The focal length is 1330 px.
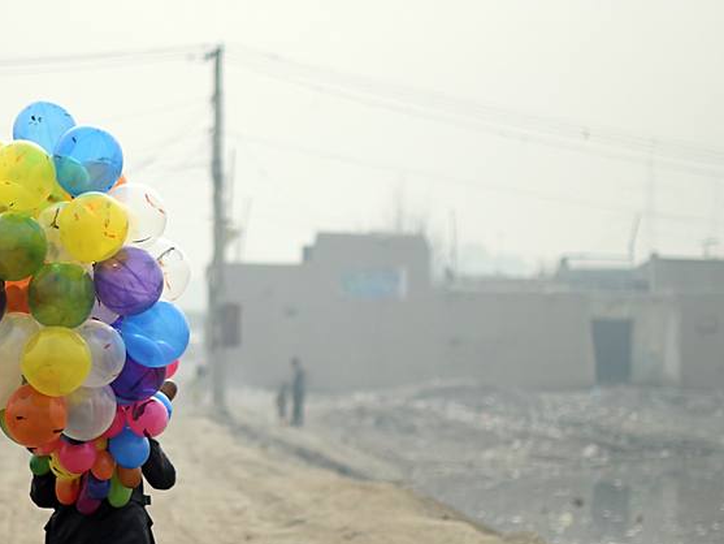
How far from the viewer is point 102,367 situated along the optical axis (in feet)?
19.3

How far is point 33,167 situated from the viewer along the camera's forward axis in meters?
5.88

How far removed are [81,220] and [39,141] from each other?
659 mm

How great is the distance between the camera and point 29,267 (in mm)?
5742

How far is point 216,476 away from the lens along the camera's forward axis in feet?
66.2

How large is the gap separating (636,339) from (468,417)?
14.5m

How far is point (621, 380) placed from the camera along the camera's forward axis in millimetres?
53927

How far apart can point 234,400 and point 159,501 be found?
2673 centimetres

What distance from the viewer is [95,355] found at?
5888 mm

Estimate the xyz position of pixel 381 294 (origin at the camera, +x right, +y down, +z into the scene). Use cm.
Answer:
(69, 88, 5092)

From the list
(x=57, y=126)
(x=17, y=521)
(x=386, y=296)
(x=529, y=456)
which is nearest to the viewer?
(x=57, y=126)

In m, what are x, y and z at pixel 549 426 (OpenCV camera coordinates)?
(5.51, 4.62, 40.63)

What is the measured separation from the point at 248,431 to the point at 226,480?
11.5m

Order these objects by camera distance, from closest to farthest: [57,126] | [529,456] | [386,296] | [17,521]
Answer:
[57,126], [17,521], [529,456], [386,296]

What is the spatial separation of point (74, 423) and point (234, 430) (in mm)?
24962

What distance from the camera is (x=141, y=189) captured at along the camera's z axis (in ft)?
20.8

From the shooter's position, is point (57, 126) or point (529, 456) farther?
point (529, 456)

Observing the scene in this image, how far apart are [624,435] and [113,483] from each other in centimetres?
3456

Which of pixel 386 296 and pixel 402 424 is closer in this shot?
pixel 402 424

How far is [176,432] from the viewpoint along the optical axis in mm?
26792

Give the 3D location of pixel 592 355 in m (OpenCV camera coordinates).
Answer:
(8.54, 3.21, 51.68)

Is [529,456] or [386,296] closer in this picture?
[529,456]

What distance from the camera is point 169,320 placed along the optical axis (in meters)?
6.25
